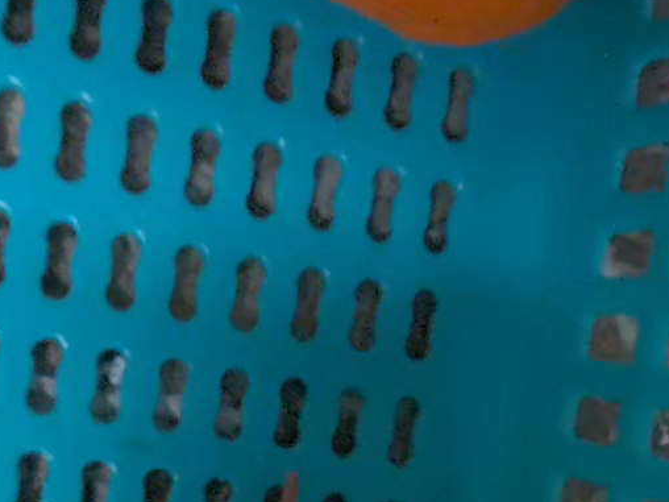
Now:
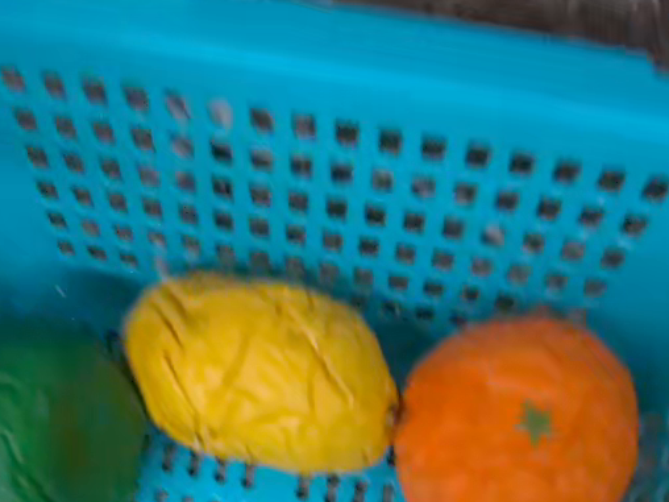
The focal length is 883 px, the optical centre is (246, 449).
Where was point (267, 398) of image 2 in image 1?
out of view
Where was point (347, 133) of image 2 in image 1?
out of view
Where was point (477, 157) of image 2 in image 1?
out of view
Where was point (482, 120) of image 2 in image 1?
out of view
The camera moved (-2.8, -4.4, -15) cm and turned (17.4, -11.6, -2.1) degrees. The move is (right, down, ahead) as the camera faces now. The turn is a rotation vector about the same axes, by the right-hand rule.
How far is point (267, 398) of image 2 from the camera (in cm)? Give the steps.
In image 1: out of view, so can't triangulate
Estimated depth ~ 23.6 cm
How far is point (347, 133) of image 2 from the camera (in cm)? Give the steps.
In image 1: out of view, so can't triangulate
Estimated depth ~ 21.8 cm
